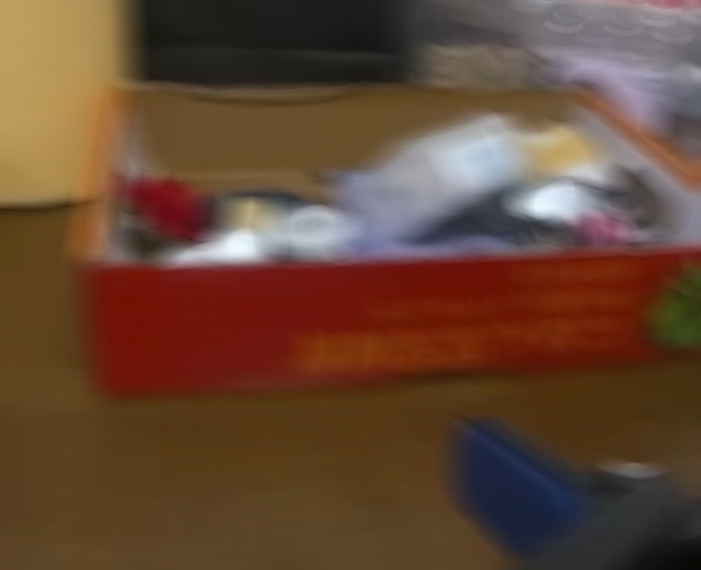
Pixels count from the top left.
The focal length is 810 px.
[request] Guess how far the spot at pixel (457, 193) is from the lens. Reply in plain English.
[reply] 40.6cm or so.
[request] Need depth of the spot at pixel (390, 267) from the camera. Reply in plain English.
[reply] I'd estimate 32.6cm.
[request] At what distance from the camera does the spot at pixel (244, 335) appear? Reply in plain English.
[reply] Approximately 33.2cm.
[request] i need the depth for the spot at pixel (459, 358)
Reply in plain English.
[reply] Around 36.3cm.
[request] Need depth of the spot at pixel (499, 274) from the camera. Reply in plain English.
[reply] Estimated at 33.9cm.
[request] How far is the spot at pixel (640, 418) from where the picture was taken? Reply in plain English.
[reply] Roughly 36.1cm from the viewpoint.
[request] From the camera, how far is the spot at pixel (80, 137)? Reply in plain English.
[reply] That's 48.2cm.
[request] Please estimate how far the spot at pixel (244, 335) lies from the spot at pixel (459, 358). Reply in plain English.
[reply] About 9.9cm.
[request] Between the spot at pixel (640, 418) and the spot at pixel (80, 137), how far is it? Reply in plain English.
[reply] Somewhere around 36.3cm.
